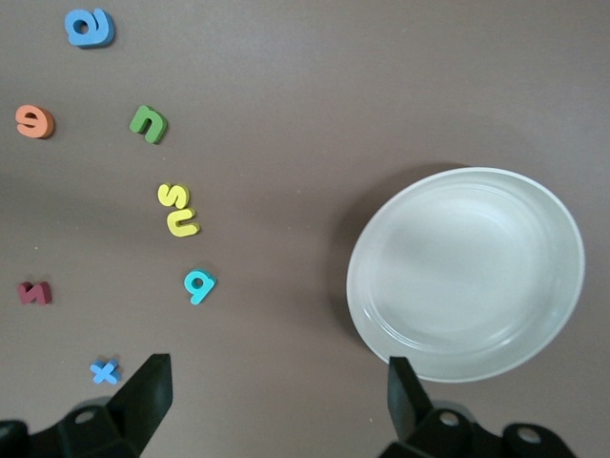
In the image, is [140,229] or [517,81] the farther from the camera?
[140,229]

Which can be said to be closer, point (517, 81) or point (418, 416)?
point (418, 416)

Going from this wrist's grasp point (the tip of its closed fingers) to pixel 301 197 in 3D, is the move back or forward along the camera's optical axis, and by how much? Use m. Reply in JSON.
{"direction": "forward", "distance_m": 0.157}

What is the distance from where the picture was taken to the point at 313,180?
0.317 m

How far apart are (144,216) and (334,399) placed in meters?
0.261

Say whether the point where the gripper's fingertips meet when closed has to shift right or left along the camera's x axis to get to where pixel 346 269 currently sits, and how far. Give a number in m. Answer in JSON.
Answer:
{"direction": "right", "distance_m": 0.047}

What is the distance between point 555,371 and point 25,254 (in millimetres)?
526

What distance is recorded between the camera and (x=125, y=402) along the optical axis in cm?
11.4

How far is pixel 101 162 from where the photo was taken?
1.038ft

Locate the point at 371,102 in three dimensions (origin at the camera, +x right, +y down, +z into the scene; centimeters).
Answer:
(5.2, -10.3, 29.8)

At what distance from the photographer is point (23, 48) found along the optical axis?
0.292m

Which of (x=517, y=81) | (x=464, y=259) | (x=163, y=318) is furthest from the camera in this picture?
(x=163, y=318)

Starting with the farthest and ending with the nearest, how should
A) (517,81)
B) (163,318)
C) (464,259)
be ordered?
1. (163,318)
2. (464,259)
3. (517,81)

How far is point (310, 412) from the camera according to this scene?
0.386m

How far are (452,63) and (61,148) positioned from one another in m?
0.332

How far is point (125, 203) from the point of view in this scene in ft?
1.071

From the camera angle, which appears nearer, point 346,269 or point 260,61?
point 260,61

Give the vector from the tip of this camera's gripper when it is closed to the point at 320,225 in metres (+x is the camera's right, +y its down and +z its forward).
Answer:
(0.023, -0.064, 0.164)

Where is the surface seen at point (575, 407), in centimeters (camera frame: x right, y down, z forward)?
(27.6, 18.3, 37.6)

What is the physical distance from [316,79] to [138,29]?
145 millimetres

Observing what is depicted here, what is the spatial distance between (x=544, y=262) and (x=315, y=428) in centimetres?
28.1

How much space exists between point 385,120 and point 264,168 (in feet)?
0.354

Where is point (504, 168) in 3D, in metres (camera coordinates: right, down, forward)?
(0.167, -0.052, 0.310)

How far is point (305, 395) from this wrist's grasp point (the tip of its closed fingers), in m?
0.243

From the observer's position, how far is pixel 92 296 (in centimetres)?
35.3

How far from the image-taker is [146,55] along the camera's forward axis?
29.2 cm

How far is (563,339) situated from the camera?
35.5 centimetres
